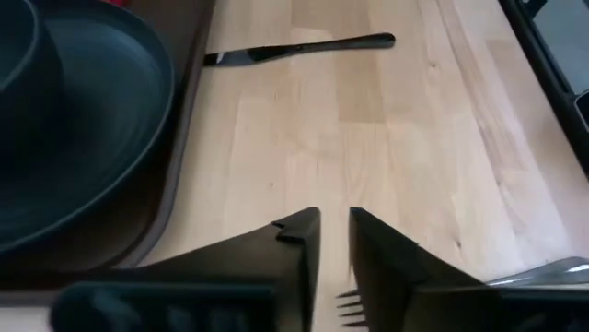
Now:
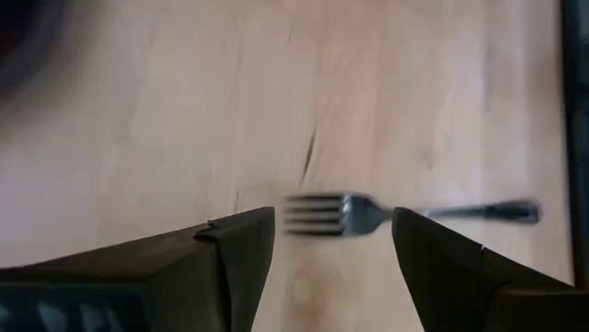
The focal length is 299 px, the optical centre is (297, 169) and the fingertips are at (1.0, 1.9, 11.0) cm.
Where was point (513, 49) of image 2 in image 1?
[509, 125]
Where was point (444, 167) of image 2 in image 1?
[474, 242]
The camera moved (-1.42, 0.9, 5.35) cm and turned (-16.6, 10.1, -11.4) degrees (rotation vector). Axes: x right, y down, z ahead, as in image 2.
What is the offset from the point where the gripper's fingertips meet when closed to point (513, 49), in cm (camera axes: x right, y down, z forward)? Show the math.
Same point in image 1: (509, 125)
Lens distortion: small
With the camera's turn undone = (509, 125) rotated by (16.6, -10.1, 11.4) degrees = (461, 78)
Parallax in x = 461 - 513 = -52 px
Pixels from centre = 461 - 297 = 164 px
Depth = (focal length * move right - pixels from centre * move ahead) / parallax = (299 * (-1.42) - 164 * 5.35) / (-52) = (-424.58 - 877.4) / (-52) = -1301.98 / (-52) = 25.0 cm
Right of the camera ≈ 18.3 cm
Down from the camera ≈ -10.1 cm
From the fingertips = (right, down, depth) - fingertips = (18.3, -10.1, 25.0) - (1.0, 1.9, 11.0) = (17.3, -12.0, 14.0) cm
If I closed now, would that point be between the fingertips? no
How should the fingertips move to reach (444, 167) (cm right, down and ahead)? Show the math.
Same point in image 1: (474, 242)
Lens distortion: small
With the camera's turn undone = (474, 242) rotated by (16.6, -10.1, 11.4) degrees = (396, 177)
Parallax in x = 396 - 444 = -48 px
Pixels from centre = 396 - 297 = 99 px
Depth = (focal length * move right - pixels from centre * move ahead) / parallax = (299 * (-1.42) - 99 * 5.35) / (-48) = (-424.58 - 529.65) / (-48) = -954.23 / (-48) = 19.9 cm
Right of the camera = (x - centre x) * depth / focal length = (444 - 297) * 19.9 / 299 = 9.8 cm
Down from the camera = (y - centre y) * depth / focal length = (167 - 169) * 19.9 / 299 = -0.1 cm
From the fingertips = (right, down, depth) - fingertips = (9.8, -0.1, 19.9) - (1.0, 1.9, 11.0) = (8.8, -2.0, 8.9) cm
If I closed now, would that point be between the fingertips? no
